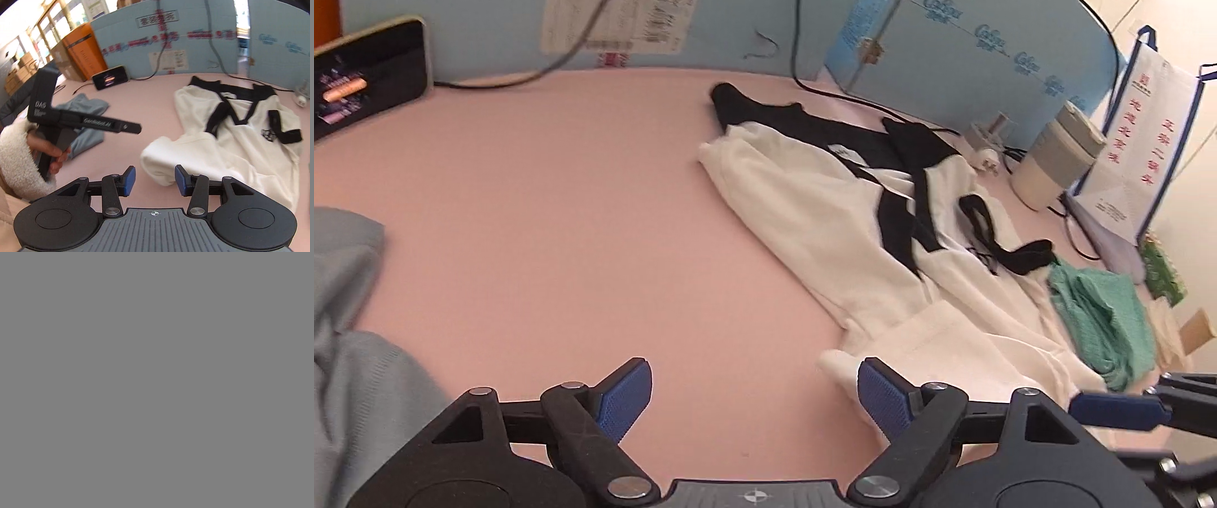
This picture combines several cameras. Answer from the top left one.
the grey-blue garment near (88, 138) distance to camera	14 inches
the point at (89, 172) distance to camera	12 inches
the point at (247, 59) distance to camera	13 inches
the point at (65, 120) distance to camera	6 inches
